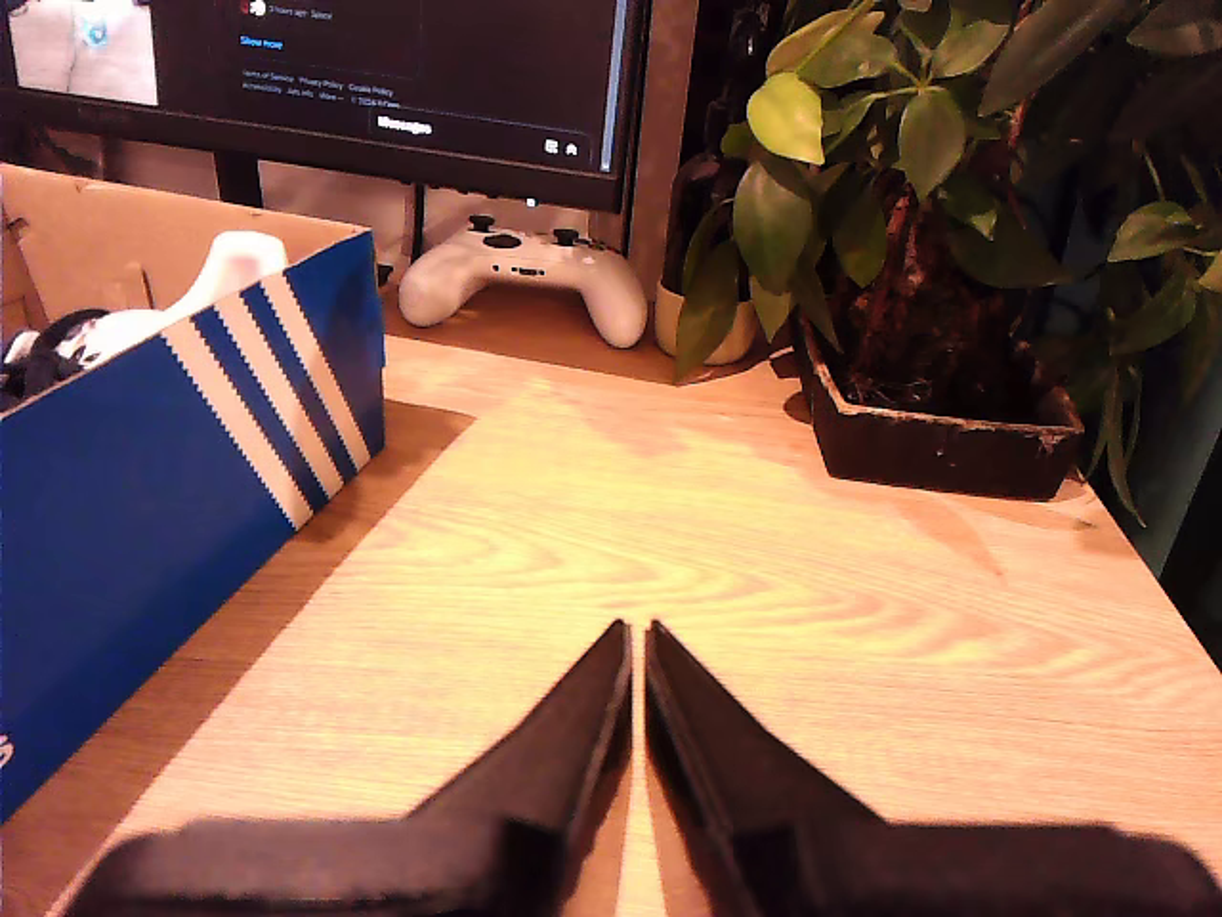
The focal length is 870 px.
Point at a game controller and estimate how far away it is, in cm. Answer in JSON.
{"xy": [482, 256], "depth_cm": 56.4}
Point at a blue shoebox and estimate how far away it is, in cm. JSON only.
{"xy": [159, 472], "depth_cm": 27.2}
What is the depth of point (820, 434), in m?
0.47
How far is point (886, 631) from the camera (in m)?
0.35
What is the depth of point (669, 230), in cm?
53.9
